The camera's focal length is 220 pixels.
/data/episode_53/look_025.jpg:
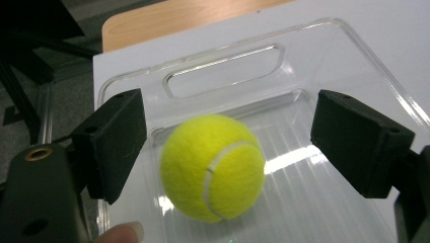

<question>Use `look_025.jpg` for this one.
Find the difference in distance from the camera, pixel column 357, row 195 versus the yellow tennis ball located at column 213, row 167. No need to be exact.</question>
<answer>That's about 47mm.</answer>
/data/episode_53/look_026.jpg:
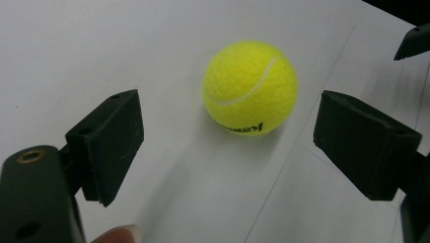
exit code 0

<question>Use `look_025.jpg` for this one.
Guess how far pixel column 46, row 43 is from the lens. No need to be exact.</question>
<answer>1005mm, roughly.</answer>
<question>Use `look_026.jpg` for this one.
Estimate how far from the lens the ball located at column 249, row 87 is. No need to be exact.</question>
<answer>Approximately 129mm.</answer>
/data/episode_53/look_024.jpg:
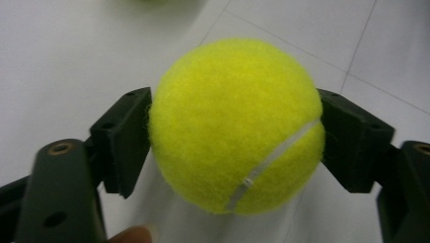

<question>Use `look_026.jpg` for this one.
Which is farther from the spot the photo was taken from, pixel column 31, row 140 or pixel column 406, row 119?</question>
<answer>It's pixel column 406, row 119.</answer>
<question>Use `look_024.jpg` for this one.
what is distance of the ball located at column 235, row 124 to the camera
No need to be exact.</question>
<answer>The camera is 60mm from the ball located at column 235, row 124.</answer>
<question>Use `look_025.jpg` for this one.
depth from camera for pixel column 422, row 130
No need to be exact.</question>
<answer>Pixel column 422, row 130 sits about 175mm away.</answer>
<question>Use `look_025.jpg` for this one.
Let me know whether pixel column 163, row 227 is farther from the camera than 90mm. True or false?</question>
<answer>True</answer>
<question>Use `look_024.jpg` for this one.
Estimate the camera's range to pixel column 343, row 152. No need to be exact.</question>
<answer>Somewhere near 84mm.</answer>
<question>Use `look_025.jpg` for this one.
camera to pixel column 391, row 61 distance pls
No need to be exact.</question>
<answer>About 208mm.</answer>
